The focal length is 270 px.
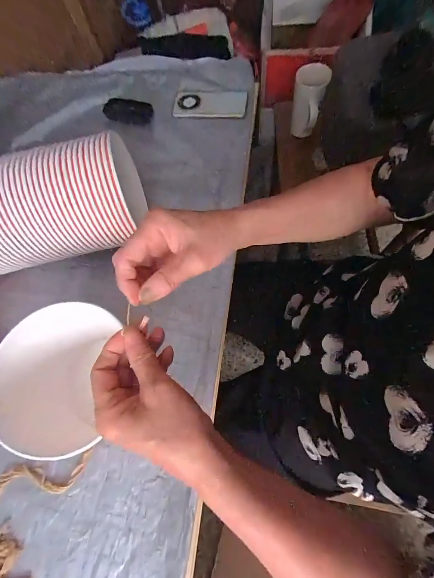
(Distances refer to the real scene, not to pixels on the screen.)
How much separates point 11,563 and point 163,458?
1.120ft

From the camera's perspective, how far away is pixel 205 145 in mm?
564

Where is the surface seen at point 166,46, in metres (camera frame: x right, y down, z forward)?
(-0.177, -0.847, 0.956)

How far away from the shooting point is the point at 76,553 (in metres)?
0.332

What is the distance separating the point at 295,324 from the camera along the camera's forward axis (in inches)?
17.14

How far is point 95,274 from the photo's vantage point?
0.469m

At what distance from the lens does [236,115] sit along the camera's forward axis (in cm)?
58.3

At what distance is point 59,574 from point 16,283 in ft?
1.386

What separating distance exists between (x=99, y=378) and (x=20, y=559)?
329mm

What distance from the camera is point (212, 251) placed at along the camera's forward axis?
0.247 metres

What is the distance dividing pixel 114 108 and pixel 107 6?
50.4 cm

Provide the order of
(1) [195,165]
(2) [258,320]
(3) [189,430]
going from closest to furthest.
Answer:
(3) [189,430], (2) [258,320], (1) [195,165]

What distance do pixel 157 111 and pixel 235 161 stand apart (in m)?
0.197

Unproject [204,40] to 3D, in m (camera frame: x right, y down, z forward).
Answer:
(-0.044, -0.825, 0.910)

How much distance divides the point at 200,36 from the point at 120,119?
59.1 cm

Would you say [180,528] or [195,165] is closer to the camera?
[180,528]

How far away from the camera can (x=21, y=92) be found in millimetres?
702

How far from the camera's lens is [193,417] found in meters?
0.212

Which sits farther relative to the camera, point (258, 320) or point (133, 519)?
point (258, 320)

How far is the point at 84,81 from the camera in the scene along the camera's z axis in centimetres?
63.6

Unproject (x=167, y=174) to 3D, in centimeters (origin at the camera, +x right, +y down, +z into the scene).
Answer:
(-10.0, -23.0, 54.5)

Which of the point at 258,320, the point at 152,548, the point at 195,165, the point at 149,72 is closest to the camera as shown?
the point at 152,548
